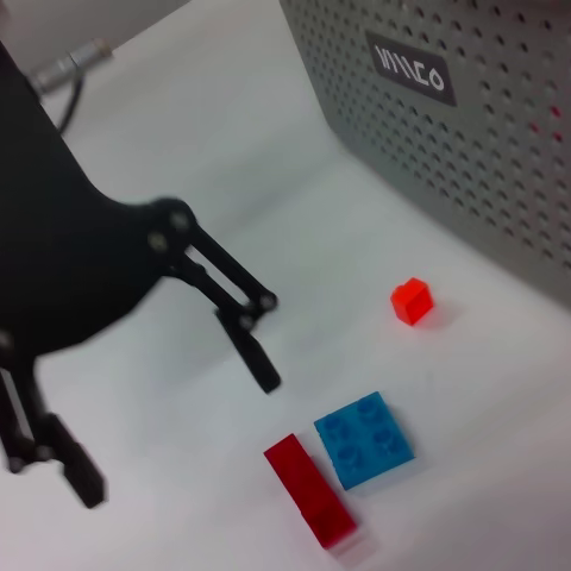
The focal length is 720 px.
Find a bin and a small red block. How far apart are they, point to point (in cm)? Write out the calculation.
Bin: pixel (509, 143), depth ≈ 26.4 cm
Small red block: pixel (413, 301), depth ≈ 33.2 cm
Offset across the image ≈ 6.1 cm
Depth offset = 33.2 − 26.4 = 6.8 cm
Straight-line distance = √(offset across the image² + depth offset²) = √(6.1² + 6.8²) = 9.1 cm
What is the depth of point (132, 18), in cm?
79.8
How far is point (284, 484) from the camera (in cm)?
30.0
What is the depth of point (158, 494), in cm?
33.4
